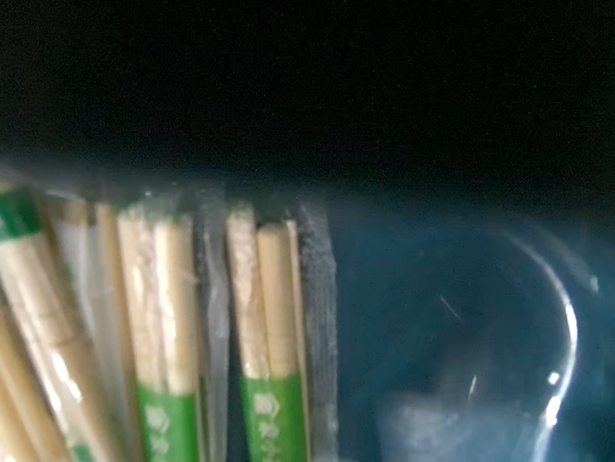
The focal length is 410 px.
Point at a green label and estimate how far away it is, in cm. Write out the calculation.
Position in the image: (272, 399)
Opposite edges: (247, 433), (304, 429)
Size in the image = sqrt((304 - 247)^2 + (433 - 429)^2) = 57 px
Actual size ≈ 1.2 cm
Distance from the camera = focal length * actual size / size in the image = 410 * 1.2 / 57 = 8.6 cm
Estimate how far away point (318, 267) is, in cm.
7.6
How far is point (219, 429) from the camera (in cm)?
8.8
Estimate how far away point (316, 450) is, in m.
0.091
